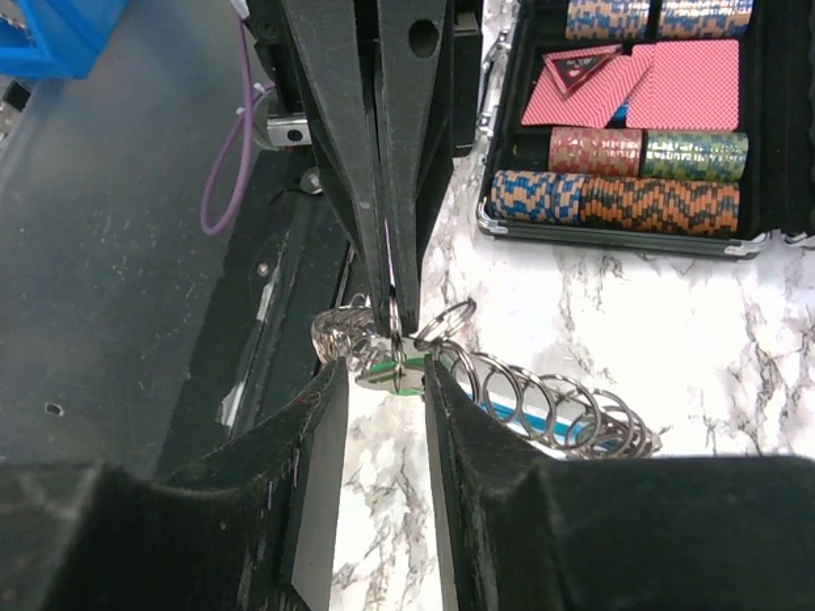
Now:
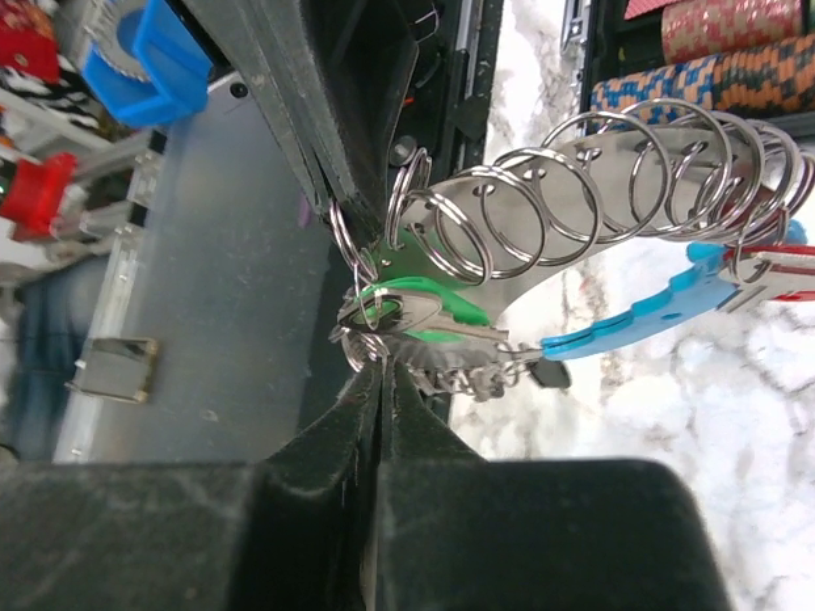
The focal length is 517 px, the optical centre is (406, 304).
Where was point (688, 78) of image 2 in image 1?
[565, 186]
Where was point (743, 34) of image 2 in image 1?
[602, 164]
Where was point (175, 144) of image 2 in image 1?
[38, 105]
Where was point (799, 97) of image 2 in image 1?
[633, 220]
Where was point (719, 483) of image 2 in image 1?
hidden
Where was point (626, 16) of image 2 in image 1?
[522, 122]
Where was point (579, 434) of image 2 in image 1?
hidden
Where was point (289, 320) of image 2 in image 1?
[170, 320]
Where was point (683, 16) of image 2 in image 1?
[565, 138]
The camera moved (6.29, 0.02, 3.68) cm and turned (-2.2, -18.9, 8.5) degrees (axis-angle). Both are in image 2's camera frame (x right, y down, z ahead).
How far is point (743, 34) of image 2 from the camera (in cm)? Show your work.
Same point in image 1: (602, 164)
Lens distortion: small
Without the rotation = (602, 164) rotated by (2.2, 18.9, -8.5) degrees = (806, 63)
Disparity in x = 806 - 743 = 63 px
Pixels from centre = 806 - 406 = 400 px
Depth = (focal length * move right - pixels from centre * move ahead) / disparity = (517 * 6.29 - 400 * 3.68) / 63 = (3251.93 - 1472) / 63 = 1779.93 / 63 = 28.3 cm
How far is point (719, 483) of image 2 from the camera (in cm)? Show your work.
Same point in image 1: hidden, so can't triangulate
Depth by eye ~ 27.4 cm
